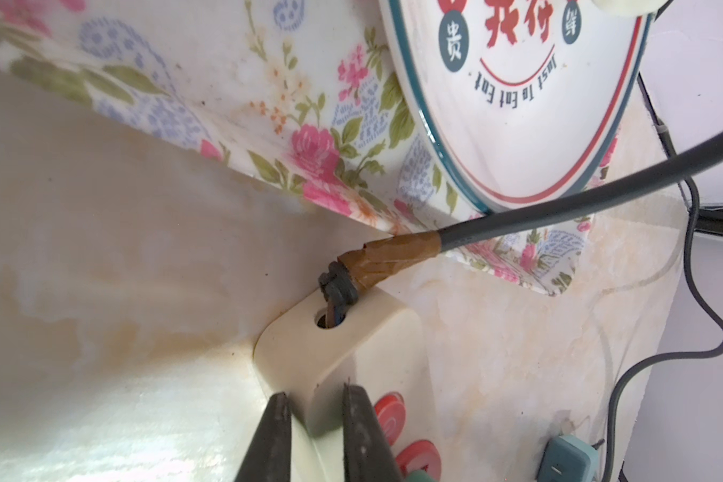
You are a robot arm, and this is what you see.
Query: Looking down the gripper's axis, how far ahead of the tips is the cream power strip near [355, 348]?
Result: about 0.7 cm
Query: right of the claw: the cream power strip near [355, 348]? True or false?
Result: true
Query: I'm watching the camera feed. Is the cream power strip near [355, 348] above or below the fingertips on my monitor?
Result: above
